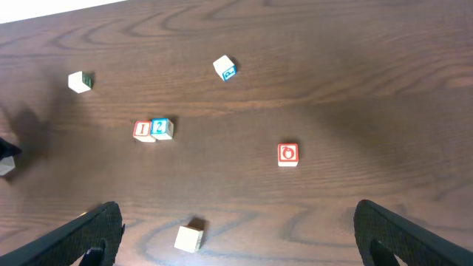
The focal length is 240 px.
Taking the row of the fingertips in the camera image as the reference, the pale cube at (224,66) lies above it.
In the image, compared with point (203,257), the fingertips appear higher.
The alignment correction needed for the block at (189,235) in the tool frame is 0.068 m to the left and 0.217 m down.
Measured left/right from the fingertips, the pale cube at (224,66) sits 0.022 m to the left.
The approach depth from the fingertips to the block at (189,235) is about 0.188 m.
